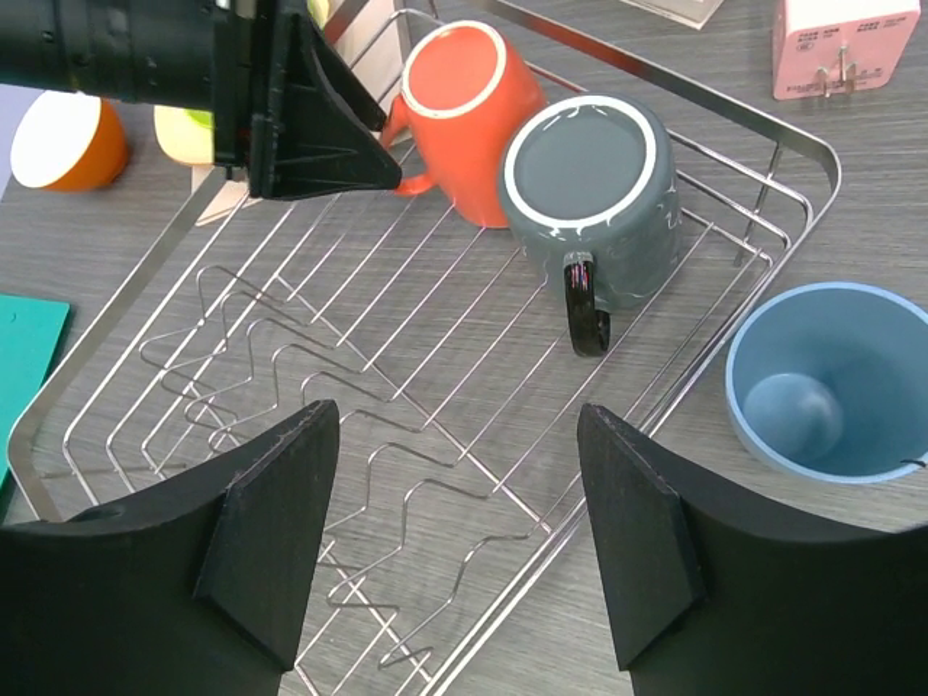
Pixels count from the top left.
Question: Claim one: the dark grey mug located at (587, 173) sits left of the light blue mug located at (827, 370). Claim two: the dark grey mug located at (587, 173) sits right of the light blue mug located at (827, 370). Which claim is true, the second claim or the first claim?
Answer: The first claim

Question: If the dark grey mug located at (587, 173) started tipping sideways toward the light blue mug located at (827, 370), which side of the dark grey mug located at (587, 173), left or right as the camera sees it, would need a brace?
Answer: Right

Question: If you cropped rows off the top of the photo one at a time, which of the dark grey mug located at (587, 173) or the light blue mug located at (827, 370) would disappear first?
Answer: The dark grey mug

